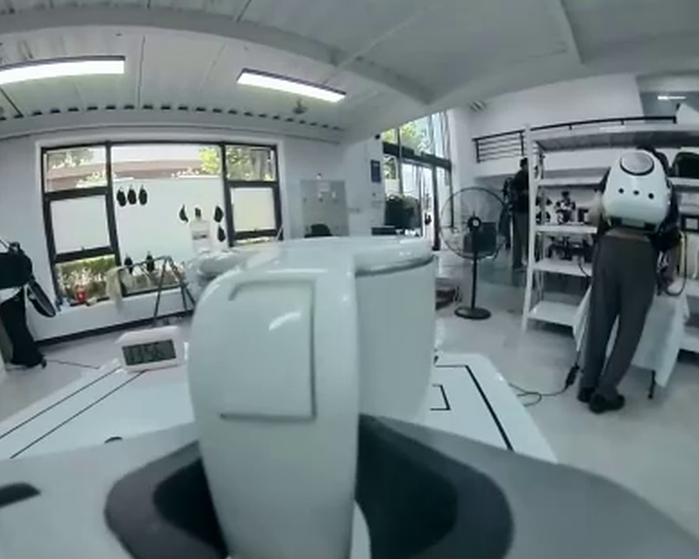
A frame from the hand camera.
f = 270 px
Prompt: Roughly how far is the surface at (198,244) from the surface at (275,158) in the actual scene? Tell me briefly.
Response: It comes to 2.01 m.

Prompt: Estimate the true distance between the surface at (108,122) and the surface at (321,172). Tell me briefly.
Response: roughly 3.27 m

Prompt: Which sits further from the lens, the surface at (198,244) or the surface at (371,58)? Tell me briefly.
Response: The surface at (198,244).

Prompt: distance camera the surface at (108,122)
Tell me briefly.
Response: It's roughly 2.33 m from the lens.

Prompt: Give the depth of the surface at (515,348) relative to the camera. Tell me briefly.
Response: It's roughly 2.13 m from the lens.

Prompt: The surface at (371,58) and the surface at (504,282): distance? Tell me briefly.
Response: About 3.71 m.

